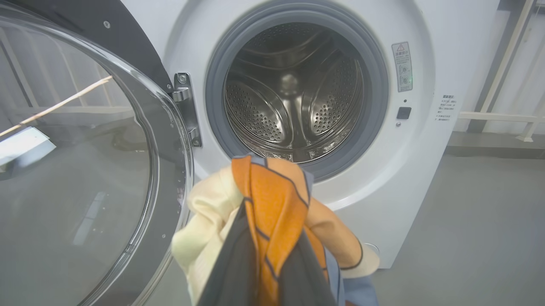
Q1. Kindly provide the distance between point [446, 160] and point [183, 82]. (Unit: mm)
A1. 1407 mm.

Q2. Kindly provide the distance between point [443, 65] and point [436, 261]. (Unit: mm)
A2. 591 mm.

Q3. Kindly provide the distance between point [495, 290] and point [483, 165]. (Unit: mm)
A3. 885 mm.

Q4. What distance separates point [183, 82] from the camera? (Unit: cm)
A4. 35.6 cm.

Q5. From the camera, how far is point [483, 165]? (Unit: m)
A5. 1.114 m.

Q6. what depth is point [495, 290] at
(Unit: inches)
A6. 20.3 in.

